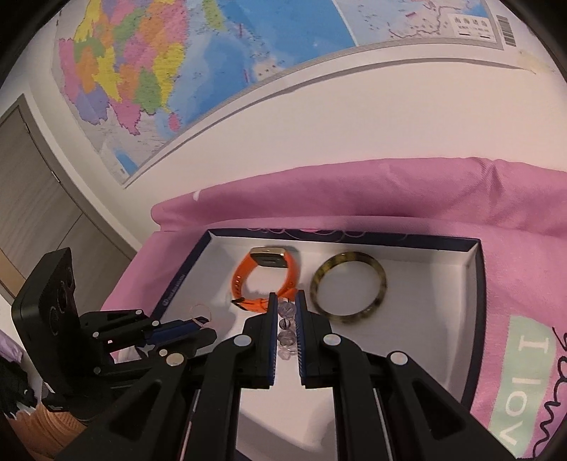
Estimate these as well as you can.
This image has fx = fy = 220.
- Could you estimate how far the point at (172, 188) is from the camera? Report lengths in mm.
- 438 millimetres.
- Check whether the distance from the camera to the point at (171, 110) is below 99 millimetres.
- No.
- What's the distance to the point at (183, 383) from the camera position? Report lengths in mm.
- Roughly 56 millimetres from the viewpoint.
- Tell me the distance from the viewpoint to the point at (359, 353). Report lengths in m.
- The camera is 0.069 metres from the point at (359, 353).
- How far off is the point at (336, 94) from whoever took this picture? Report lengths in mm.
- Depth: 161 millimetres.
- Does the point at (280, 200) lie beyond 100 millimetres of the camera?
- Yes.
